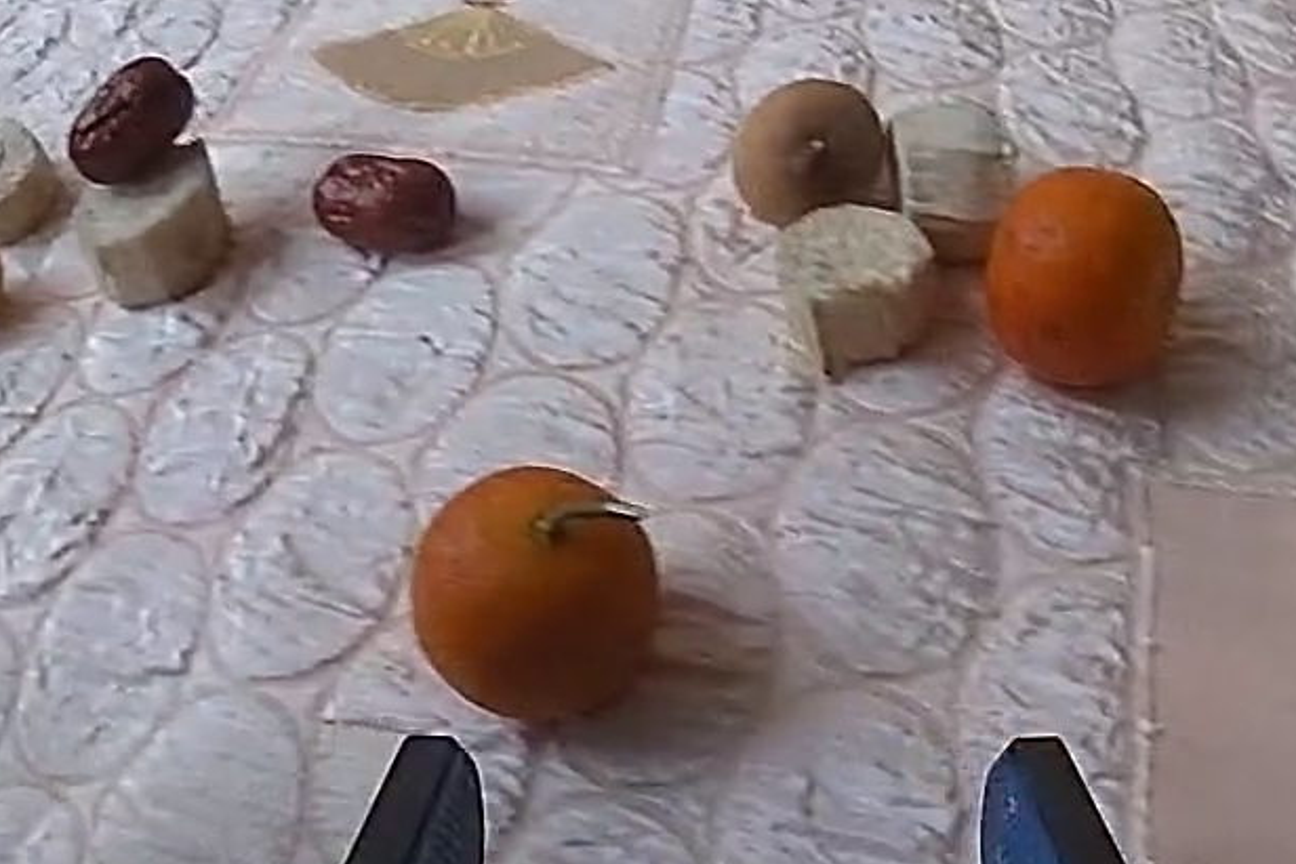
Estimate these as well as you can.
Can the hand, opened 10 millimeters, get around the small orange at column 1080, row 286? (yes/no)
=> no
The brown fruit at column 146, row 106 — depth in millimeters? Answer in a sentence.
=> The estimated depth of the brown fruit at column 146, row 106 from the camera is 225 millimeters.
